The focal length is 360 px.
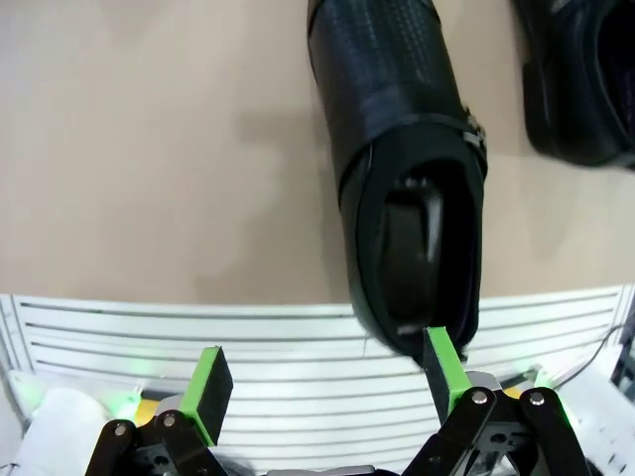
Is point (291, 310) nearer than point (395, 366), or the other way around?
point (291, 310)

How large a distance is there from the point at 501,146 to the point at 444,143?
0.442 feet

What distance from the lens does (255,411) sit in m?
0.44

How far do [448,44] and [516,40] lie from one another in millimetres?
63

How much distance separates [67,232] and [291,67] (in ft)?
0.64

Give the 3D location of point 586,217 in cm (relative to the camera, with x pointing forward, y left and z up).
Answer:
(26.9, -24.4, 2.5)

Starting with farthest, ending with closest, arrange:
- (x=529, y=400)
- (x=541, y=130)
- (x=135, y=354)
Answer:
(x=135, y=354) > (x=541, y=130) > (x=529, y=400)

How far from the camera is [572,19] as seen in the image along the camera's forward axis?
156mm

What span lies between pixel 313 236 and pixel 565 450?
0.649 ft

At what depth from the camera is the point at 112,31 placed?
0.18m

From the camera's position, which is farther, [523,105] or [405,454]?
[405,454]

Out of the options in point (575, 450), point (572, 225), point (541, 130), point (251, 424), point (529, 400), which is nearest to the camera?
point (575, 450)

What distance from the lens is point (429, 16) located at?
171 mm

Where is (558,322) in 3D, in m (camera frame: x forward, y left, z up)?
(0.468, -0.367, -0.122)

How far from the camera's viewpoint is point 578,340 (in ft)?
1.60

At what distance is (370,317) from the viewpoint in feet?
0.56

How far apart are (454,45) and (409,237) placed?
0.501ft

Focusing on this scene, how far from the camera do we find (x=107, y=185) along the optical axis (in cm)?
21.4

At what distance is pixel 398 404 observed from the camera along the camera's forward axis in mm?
467

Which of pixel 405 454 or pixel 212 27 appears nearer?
pixel 212 27

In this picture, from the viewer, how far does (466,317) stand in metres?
0.18

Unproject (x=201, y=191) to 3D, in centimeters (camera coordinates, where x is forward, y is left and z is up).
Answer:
(22.4, 7.8, 3.4)

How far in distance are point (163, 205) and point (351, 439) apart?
16.98 inches
